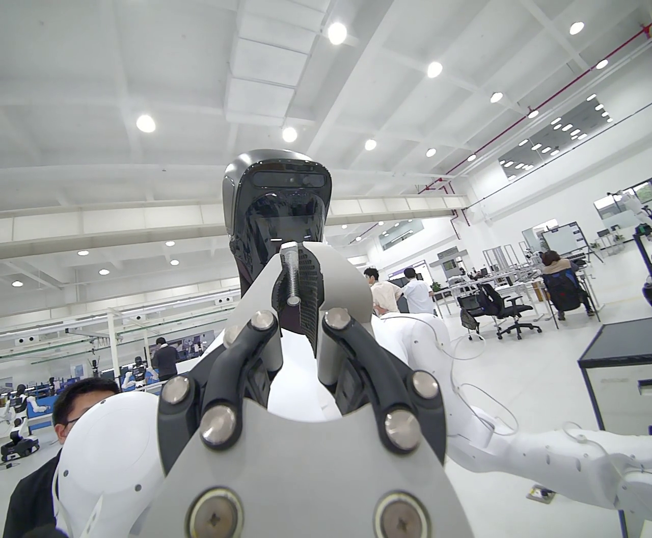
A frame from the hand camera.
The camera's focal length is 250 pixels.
Give me the depth of the surface at column 360, row 233. [metres] No need to be exact. Use a full sentence. The surface at column 360, row 233 has a depth from the camera of 6.4 metres.
distance the surface at column 284, row 38 and the surface at column 403, row 398
[metres] No need to be exact. Use a full sentence. From the surface at column 284, row 38 to the surface at column 403, row 398 it is 4.0 metres.
What's the depth of the surface at column 213, row 152 in this frame? [metres] No need to be exact. Use a full sentence. From the lens, the surface at column 213, row 152 is about 4.1 metres away.
Is the surface at column 309, row 107 more remote from the camera than the surface at column 403, row 398? Answer yes or no. yes
camera to the surface at column 347, row 104 distance pls
[metres] No need to be exact. Use a full sentence. Looking through the camera, the surface at column 347, row 104 is about 4.0 metres away.
